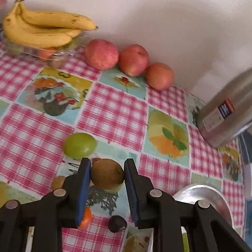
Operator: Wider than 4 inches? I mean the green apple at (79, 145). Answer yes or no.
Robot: No.
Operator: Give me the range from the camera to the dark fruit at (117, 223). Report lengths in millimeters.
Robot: 189
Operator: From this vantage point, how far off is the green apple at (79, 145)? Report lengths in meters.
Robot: 0.223
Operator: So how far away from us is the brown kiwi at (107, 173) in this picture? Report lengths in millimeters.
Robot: 114
